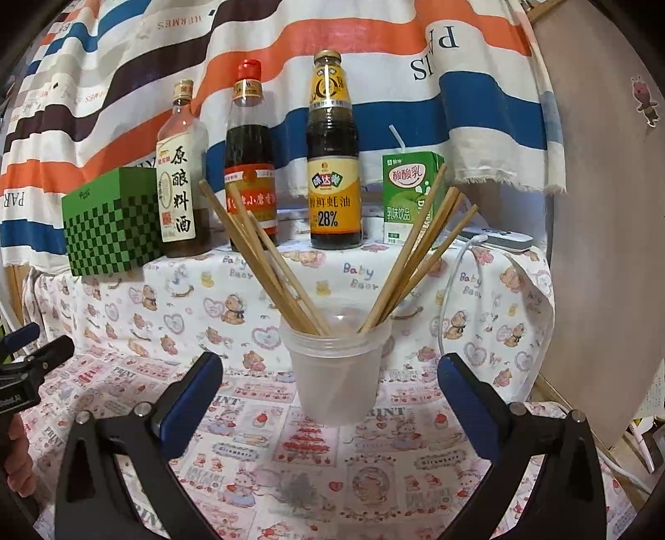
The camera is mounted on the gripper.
The z-distance from the camera to pixel (165,179) is 26 centimeters.
Pixel (494,199) appears at a camera distance of 33 centimeters.
The estimated depth of the translucent plastic cup at (337,374) from the camera is 19 centimeters.
Taking pixel (363,365) as the reference, pixel (241,185) is farther away by 7 centimeters.
The estimated depth of pixel (476,85) from the camera is 16 centimeters.
A straight line from pixel (363,365) to the translucent plastic cup at (337,374) would be 2 centimeters long.
In camera coordinates, pixel (263,481) has a depth of 15 centimeters.
The distance between the camera and pixel (365,261) comes out to 25 centimeters.
